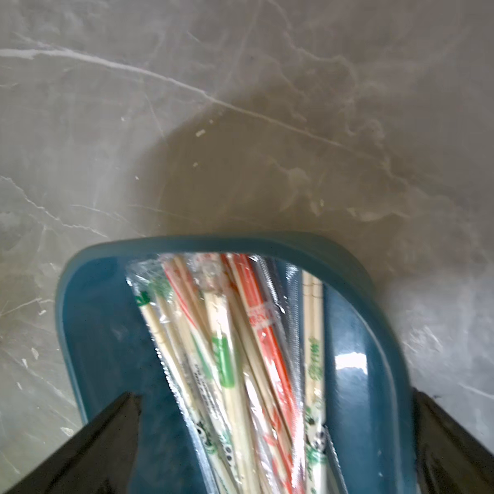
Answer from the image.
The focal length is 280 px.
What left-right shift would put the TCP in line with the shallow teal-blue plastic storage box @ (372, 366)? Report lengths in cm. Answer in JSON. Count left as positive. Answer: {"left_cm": -5.4}
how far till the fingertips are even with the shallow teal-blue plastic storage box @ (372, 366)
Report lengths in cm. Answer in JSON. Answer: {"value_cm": 3.7}
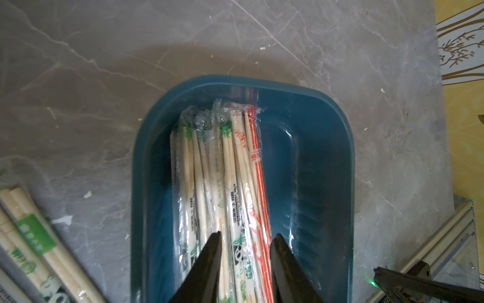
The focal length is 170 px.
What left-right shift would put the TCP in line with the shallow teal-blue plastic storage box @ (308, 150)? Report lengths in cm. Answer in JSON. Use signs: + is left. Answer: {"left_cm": -6.9}
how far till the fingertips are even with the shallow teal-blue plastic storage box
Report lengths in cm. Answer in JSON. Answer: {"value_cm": 9.6}
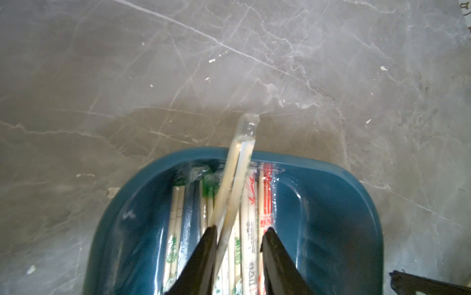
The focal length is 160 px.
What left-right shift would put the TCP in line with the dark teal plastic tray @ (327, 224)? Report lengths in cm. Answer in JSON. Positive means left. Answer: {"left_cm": -7.6}
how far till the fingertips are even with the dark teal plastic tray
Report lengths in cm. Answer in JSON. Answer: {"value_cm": 3.1}
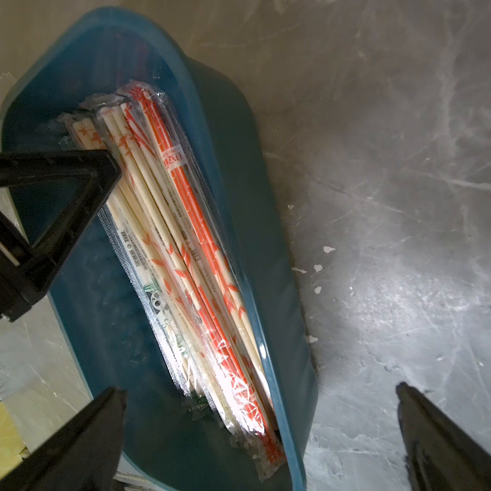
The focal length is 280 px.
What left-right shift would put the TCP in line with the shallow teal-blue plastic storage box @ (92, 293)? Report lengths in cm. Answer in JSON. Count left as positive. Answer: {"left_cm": 12.2}
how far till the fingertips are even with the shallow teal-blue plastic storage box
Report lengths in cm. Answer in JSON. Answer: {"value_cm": 11.4}
